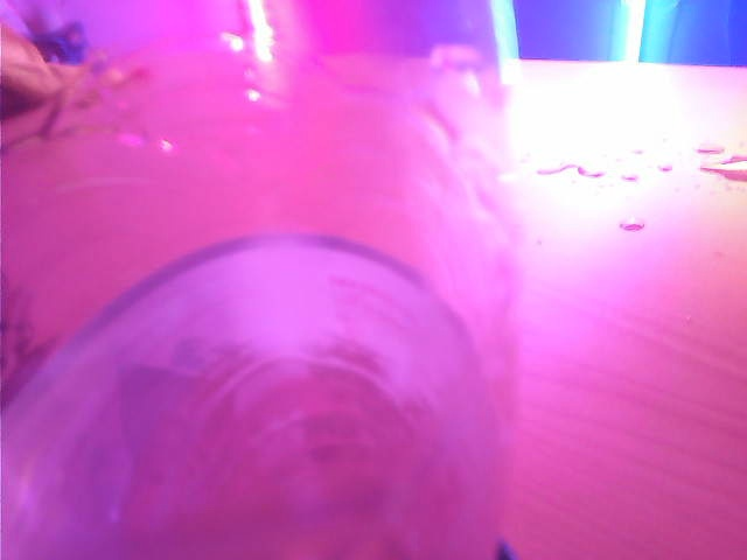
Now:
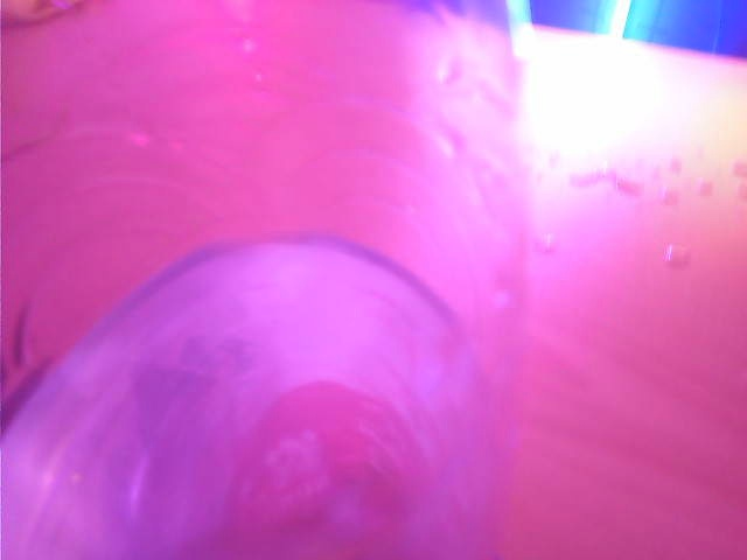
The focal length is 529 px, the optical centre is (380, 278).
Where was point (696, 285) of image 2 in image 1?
[649, 242]
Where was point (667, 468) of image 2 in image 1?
[606, 386]
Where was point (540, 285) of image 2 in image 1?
[501, 253]
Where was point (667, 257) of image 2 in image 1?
[623, 223]
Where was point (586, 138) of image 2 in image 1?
[556, 139]
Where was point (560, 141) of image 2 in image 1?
[531, 144]
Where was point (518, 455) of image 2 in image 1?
[465, 385]
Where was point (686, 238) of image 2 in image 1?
[644, 207]
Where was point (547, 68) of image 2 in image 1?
[525, 90]
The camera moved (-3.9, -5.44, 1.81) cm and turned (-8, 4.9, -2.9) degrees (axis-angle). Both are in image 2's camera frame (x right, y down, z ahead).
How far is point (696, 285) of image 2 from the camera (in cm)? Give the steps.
Same point in image 1: (649, 242)
Lens distortion: small
Corrected for the turn = (649, 242) rotated by (8, -4.9, 2.9) degrees = (602, 182)
Shift in y = 182 - 285 = -103 px
Pixels from centre = 182 - 278 = -96 px
Depth = (focal length × move down - pixels from centre × move ahead) / shift = (529 × (-5.44) - (-96) × 1.81) / (-103) = (-2877.76 - (-173.76)) / (-103) = -2704 / (-103) = 26.3 cm
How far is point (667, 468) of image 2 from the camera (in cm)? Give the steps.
Same point in image 1: (606, 386)
Lens distortion: small
Corrected for the turn = (606, 386) rotated by (8, -4.9, 2.9) degrees = (547, 318)
Shift in y = 318 - 468 = -150 px
Pixels from centre = 318 - 278 = 40 px
Depth = (focal length × move down - pixels from centre × move ahead) / shift = (529 × (-5.44) - 40 × 1.81) / (-150) = (-2877.76 - 72.4) / (-150) = -2950.16 / (-150) = 19.7 cm
